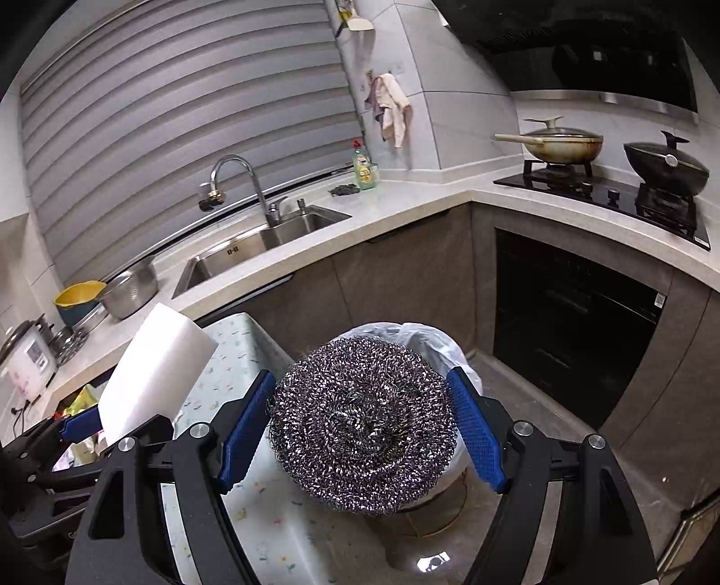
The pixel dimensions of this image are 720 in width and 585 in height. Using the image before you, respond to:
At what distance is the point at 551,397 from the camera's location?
857 millimetres

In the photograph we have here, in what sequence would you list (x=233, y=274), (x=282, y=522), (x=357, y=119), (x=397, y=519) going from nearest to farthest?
(x=282, y=522), (x=233, y=274), (x=397, y=519), (x=357, y=119)

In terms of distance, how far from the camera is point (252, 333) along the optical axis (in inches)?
21.43

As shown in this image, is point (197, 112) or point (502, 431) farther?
point (197, 112)

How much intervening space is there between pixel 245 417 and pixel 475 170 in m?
1.14

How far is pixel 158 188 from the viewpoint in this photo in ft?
2.86

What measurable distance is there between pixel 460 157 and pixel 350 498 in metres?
1.09

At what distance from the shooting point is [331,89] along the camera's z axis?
102.1 centimetres

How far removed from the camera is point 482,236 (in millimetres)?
877

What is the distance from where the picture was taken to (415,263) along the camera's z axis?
841 mm

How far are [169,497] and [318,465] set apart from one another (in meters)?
0.34

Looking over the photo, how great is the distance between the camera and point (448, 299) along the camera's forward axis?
0.98m

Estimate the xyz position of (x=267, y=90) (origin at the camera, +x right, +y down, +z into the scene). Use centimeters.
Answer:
(-40.8, -92.1, 90.5)

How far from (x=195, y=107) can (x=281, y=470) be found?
1285 millimetres

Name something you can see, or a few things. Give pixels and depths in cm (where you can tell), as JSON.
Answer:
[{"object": "sponge", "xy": [153, 369], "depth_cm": 12.7}, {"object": "clear plastic bag", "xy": [431, 342]}, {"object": "steel wool scrubber", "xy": [364, 428], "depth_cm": 9.4}]

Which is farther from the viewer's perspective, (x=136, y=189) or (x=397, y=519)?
(x=136, y=189)

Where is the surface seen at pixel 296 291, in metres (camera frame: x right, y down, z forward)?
(-0.166, -0.028, 0.702)

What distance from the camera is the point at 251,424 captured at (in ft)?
0.27
